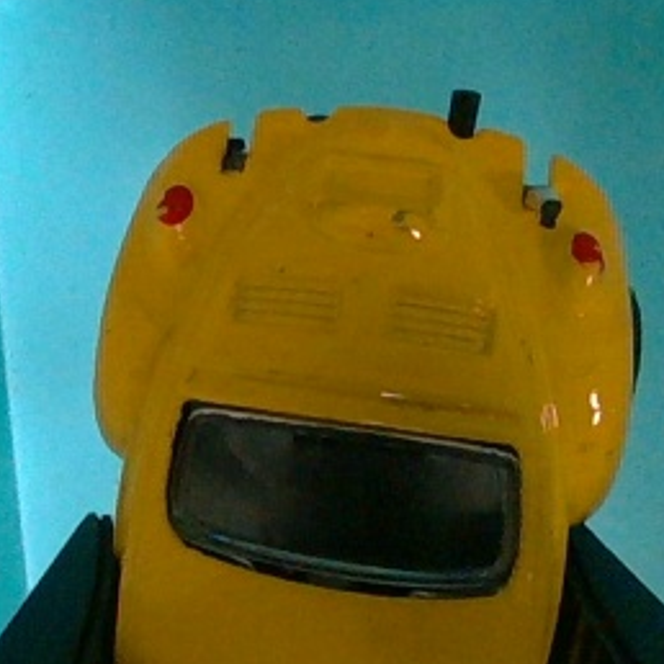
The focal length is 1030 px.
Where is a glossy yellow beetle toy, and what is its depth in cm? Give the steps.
Pixel: (371, 359)
Edge pixels: (119, 501), (600, 501)
Size in pixels = 600 - 119 = 481 px
True size ≈ 3.8 cm
Depth = focal length · true size / size in pixels = 1030 · 3.8 / 481 = 8.1 cm
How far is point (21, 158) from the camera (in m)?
0.224
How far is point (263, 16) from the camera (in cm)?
20.8
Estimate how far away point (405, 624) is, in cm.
7.6
